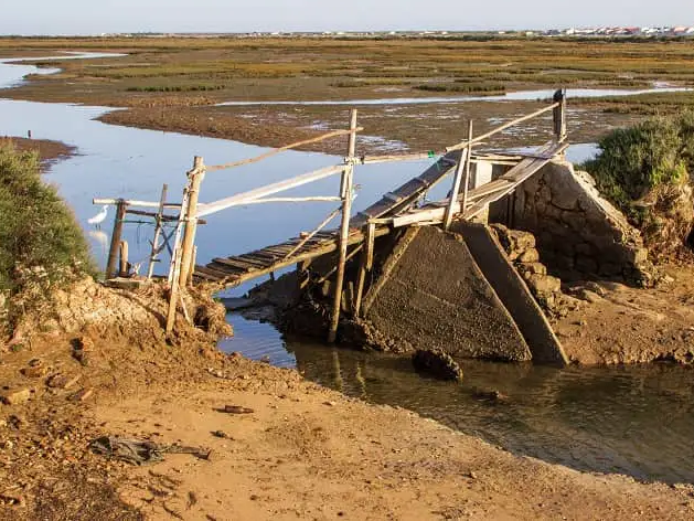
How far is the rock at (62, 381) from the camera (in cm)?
851.6
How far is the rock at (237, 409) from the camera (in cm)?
862.5
